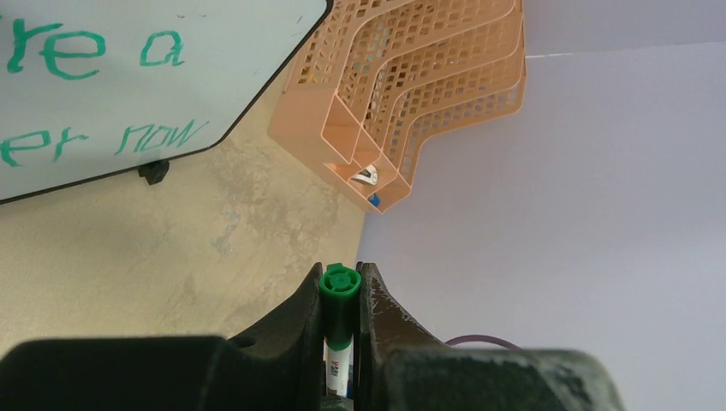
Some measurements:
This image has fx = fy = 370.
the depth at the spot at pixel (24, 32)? 14.9 cm
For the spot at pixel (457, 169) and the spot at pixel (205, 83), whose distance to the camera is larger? The spot at pixel (457, 169)
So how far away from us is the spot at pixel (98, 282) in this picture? 32.8 cm
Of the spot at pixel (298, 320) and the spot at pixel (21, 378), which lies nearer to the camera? The spot at pixel (21, 378)
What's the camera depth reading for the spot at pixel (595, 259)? 61.0 cm
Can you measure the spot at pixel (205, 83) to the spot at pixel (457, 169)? 57.4 cm
